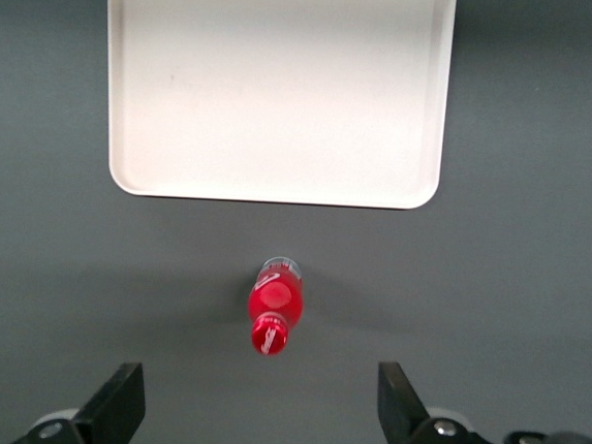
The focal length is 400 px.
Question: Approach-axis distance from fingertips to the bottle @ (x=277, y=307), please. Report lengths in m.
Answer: 0.176 metres

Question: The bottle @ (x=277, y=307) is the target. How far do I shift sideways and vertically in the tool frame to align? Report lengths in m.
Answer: 0.005 metres right and 0.031 metres down

